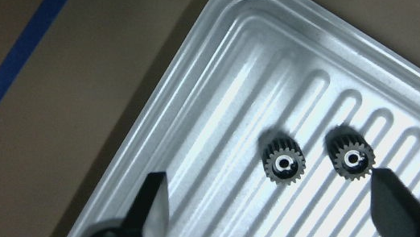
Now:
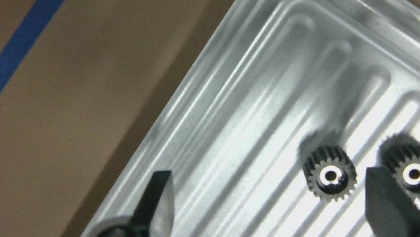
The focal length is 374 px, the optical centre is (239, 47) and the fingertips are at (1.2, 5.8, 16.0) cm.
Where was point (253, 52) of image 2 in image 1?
[215, 62]
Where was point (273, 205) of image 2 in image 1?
[238, 191]
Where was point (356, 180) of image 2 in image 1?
[304, 166]
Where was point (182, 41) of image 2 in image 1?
[154, 55]
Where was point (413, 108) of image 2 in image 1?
[351, 103]
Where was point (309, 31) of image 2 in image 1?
[260, 42]
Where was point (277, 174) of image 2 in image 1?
[240, 165]
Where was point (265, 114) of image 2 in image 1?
[228, 114]
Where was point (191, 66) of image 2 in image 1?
[162, 76]
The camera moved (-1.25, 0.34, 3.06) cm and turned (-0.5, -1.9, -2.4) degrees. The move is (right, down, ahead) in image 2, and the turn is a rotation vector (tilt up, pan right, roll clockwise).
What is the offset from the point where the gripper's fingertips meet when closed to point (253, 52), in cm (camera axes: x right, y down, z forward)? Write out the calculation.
In image 1: (215, 62)
Lens distortion: small
With the camera's turn undone = (215, 62) rotated by (0.5, 1.9, 2.4) degrees = (227, 58)
Shift in x = 227 - 253 = -26 px
Pixels from centre = 227 - 239 = -12 px
Depth = (focal length * move right - pixels from centre * move ahead) / shift = (374 * (-1.25) - (-12) * 3.06) / (-26) = (-467.5 - (-36.72)) / (-26) = -430.78 / (-26) = 16.6 cm
Right of the camera = (x - centre x) * depth / focal length = (253 - 239) * 16.6 / 374 = 0.6 cm
Down from the camera = (y - centre y) * depth / focal length = (52 - 47) * 16.6 / 374 = 0.2 cm
Offset = (right, down, depth) - fingertips = (0.6, 0.2, 16.6) - (1.2, 5.8, 16.0) = (-0.6, -5.6, 0.6) cm
Between the fingers? no
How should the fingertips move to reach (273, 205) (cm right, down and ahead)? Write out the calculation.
In image 1: (238, 191)
Lens distortion: small
With the camera's turn undone = (238, 191) rotated by (0.5, 1.9, 2.4) degrees = (244, 187)
Shift in x = 244 - 273 = -29 px
Pixels from centre = 244 - 239 = 5 px
Depth = (focal length * move right - pixels from centre * move ahead) / shift = (374 * (-1.25) - 5 * 3.06) / (-29) = (-467.5 - 15.3) / (-29) = -482.8 / (-29) = 16.6 cm
Right of the camera = (x - centre x) * depth / focal length = (273 - 239) * 16.6 / 374 = 1.5 cm
Down from the camera = (y - centre y) * depth / focal length = (205 - 47) * 16.6 / 374 = 7.0 cm
Offset = (right, down, depth) - fingertips = (1.5, 7.0, 16.6) - (1.2, 5.8, 16.0) = (0.3, 1.2, 0.6) cm
Between the fingers? maybe
